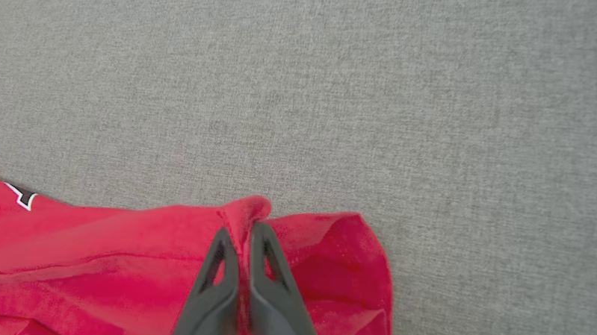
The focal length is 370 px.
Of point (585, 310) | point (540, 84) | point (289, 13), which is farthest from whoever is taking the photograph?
point (289, 13)

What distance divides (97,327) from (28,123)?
16.0 cm

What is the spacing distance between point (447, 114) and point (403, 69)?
3.0 centimetres

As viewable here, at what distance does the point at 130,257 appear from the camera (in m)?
0.159

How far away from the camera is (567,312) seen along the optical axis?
0.458ft

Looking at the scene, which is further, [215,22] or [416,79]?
[215,22]

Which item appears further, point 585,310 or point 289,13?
point 289,13

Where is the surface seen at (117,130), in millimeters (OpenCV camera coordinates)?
(-110, -23, 214)

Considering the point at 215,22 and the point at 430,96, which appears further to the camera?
the point at 215,22

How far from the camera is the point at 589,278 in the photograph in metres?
0.142

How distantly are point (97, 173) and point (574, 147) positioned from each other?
230 mm

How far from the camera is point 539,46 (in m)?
0.175

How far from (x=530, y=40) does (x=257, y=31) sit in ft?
0.422

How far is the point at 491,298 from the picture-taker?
5.72 inches

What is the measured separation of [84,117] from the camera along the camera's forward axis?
0.742 ft

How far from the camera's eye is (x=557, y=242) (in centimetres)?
14.7

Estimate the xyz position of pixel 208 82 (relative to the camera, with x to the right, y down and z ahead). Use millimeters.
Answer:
(-51, -48, 209)

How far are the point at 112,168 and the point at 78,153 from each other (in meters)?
0.032

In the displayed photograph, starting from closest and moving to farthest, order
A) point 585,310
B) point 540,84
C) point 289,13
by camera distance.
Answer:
point 585,310
point 540,84
point 289,13

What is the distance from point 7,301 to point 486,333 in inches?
9.99

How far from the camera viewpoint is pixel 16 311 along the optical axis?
193 millimetres

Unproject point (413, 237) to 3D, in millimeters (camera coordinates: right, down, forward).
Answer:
(47, 29, 158)

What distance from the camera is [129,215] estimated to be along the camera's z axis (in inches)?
6.72
